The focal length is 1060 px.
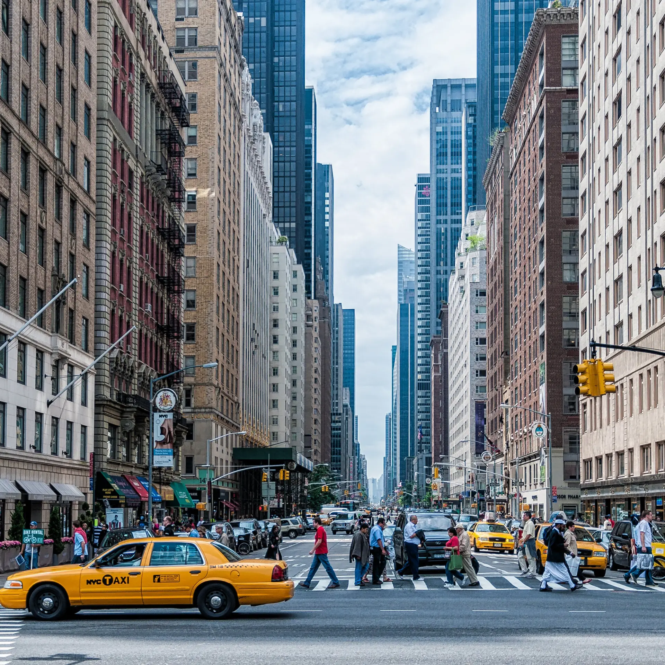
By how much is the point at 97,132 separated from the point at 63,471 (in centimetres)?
1908

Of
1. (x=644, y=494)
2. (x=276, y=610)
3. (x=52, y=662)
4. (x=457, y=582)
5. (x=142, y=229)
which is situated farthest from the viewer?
(x=142, y=229)

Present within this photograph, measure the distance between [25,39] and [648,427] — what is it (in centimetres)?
3653

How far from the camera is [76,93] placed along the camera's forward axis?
5247 centimetres

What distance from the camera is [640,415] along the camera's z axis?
5844cm

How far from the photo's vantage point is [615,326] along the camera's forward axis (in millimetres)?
65125

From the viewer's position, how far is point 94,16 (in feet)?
184

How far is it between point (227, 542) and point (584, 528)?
1492cm

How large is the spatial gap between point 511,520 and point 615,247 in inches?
763

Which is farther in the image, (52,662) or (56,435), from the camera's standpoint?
(56,435)

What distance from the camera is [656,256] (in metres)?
55.4

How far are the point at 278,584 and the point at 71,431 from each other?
33.4m

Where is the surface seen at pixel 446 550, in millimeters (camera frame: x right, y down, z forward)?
(3404, 6484, 31516)

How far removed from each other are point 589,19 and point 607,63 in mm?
8513

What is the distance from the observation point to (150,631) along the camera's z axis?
18.0 m

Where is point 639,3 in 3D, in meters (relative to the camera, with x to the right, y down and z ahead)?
(17.63, -18.86, 60.84)

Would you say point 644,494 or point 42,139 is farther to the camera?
point 644,494

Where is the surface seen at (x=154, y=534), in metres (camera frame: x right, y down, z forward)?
(-7.96, 9.05, 47.44)

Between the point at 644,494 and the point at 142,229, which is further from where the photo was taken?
the point at 142,229

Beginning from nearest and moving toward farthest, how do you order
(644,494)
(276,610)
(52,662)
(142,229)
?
1. (52,662)
2. (276,610)
3. (644,494)
4. (142,229)

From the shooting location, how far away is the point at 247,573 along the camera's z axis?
65.0 feet

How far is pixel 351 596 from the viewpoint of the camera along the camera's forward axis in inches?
1005

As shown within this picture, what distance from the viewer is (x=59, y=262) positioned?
49188mm
